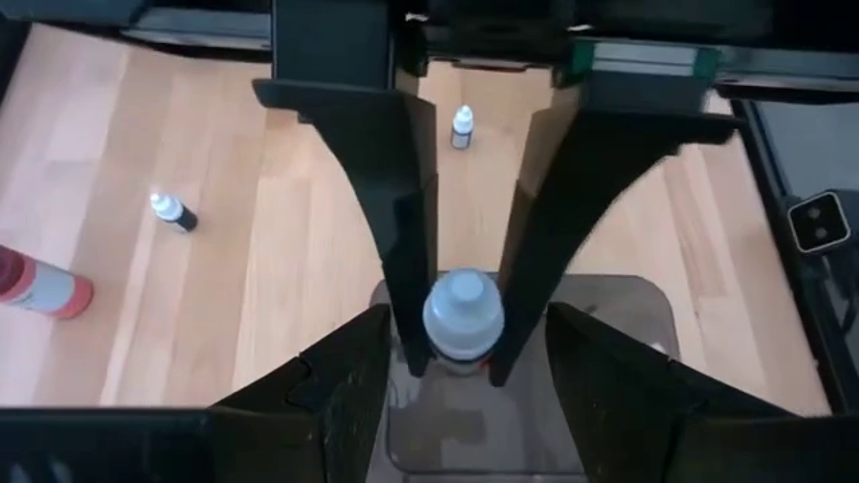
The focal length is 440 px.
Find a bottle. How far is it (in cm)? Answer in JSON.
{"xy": [463, 310], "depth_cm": 9.2}
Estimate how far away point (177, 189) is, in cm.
38.2
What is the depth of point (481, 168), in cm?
40.7
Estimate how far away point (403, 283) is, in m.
0.108
